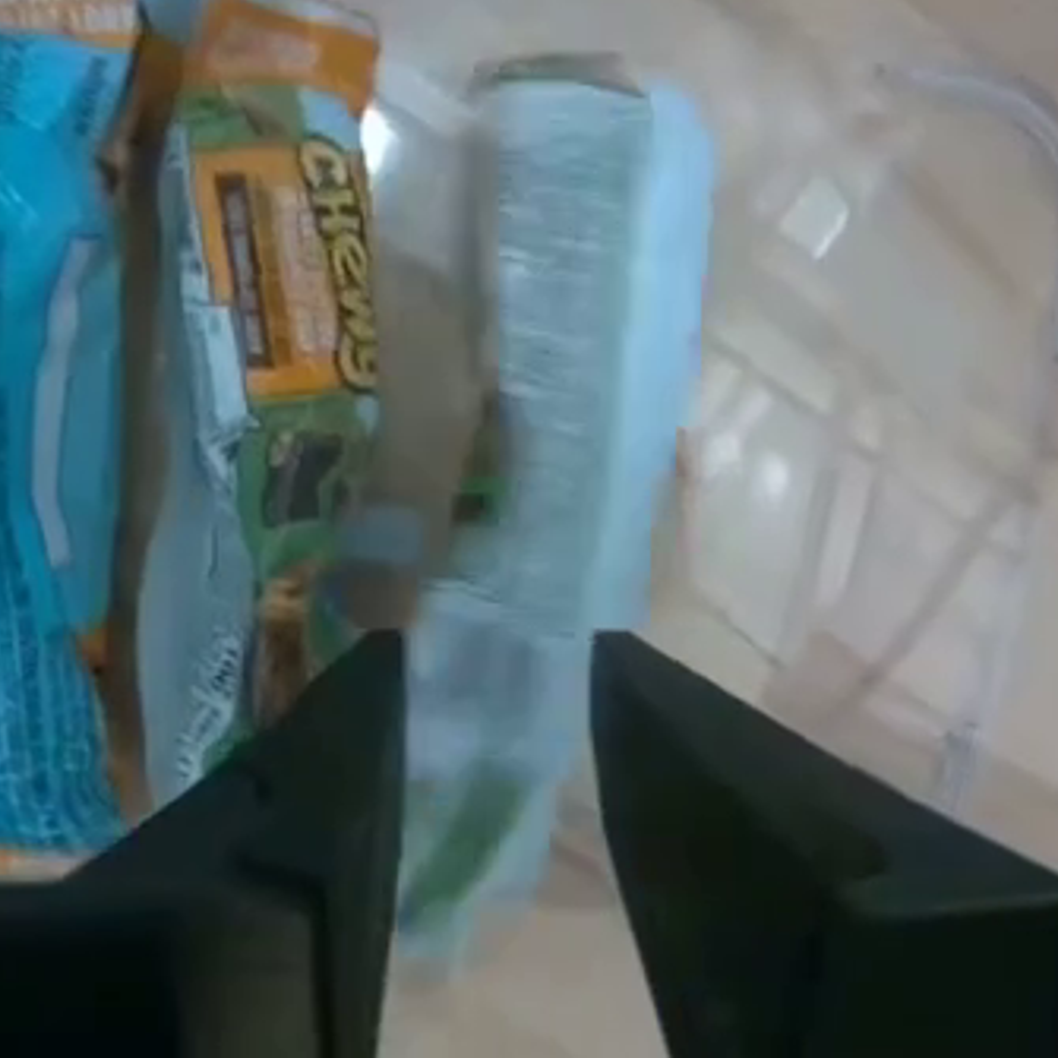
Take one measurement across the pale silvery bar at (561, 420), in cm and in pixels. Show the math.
Actual span: about 13.4 cm
Endpoints: (504, 905), (605, 59)
Span in the image = sqrt((605 - 504)^2 + (905 - 59)^2) = 852 px
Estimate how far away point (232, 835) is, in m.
0.064
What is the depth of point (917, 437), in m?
0.173
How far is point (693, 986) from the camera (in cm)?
7.9
